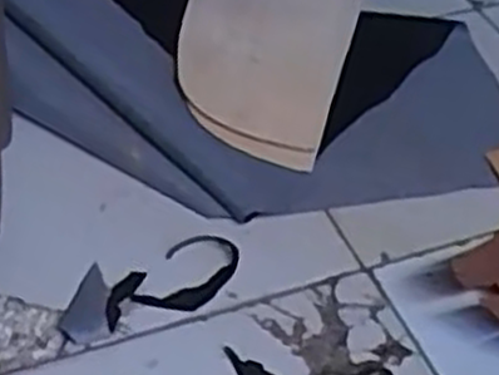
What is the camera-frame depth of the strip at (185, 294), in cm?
75.9
